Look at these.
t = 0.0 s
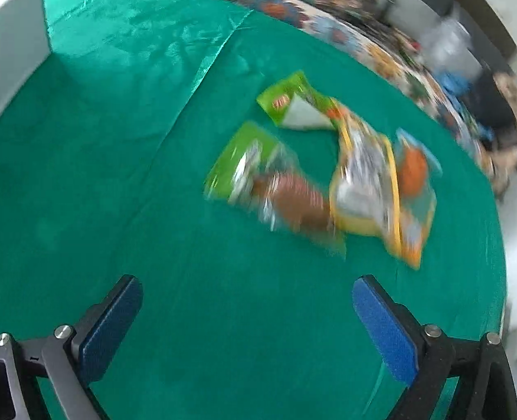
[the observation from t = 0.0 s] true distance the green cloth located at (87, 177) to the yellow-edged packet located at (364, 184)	219 mm
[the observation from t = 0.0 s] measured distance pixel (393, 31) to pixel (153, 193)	1027 mm
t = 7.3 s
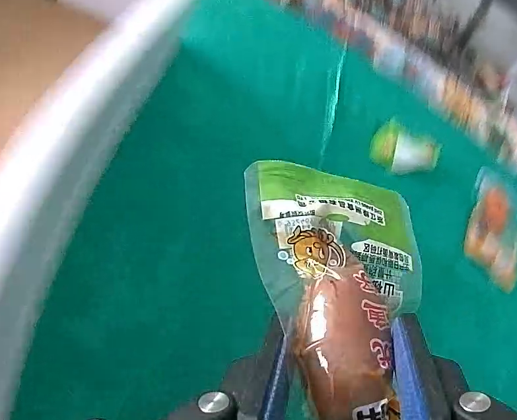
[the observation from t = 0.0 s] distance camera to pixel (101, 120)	164 mm
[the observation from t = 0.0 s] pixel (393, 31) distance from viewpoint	676 mm
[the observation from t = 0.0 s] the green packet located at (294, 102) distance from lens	209 mm
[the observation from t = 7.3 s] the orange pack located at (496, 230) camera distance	436 mm
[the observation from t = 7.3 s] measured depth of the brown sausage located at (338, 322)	111 mm
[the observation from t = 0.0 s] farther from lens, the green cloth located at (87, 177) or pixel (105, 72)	pixel (105, 72)
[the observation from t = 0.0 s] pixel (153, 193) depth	163 mm
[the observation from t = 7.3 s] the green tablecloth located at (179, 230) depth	262 mm
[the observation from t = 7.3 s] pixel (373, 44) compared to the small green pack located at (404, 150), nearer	the small green pack located at (404, 150)
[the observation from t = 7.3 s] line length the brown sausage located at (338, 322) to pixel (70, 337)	152 mm
